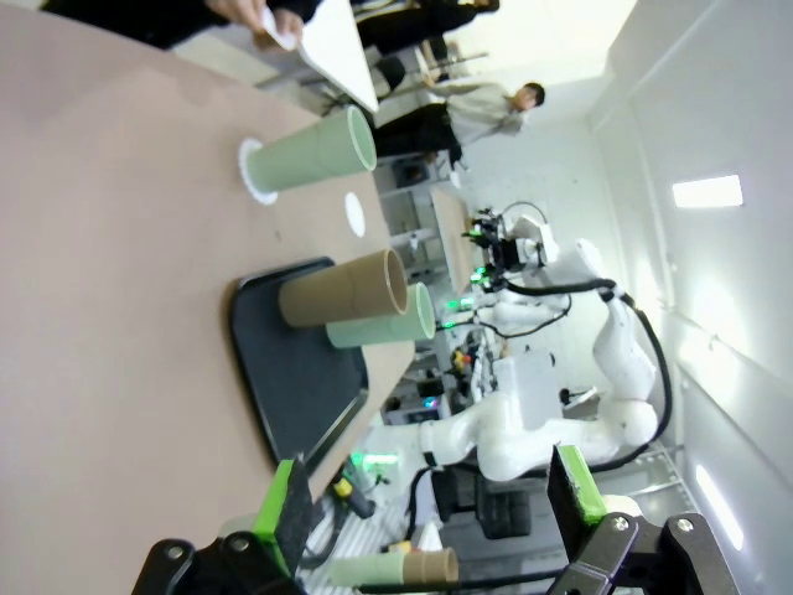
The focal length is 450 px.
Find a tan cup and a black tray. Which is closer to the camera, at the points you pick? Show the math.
Tan cup: at (364, 288), depth ~ 54.6 cm
Black tray: at (306, 384), depth ~ 62.0 cm
Comparison: 54.6 < 62.0
Answer: tan cup
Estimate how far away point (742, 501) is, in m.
2.513
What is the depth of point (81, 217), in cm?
30.7
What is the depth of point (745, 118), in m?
2.001
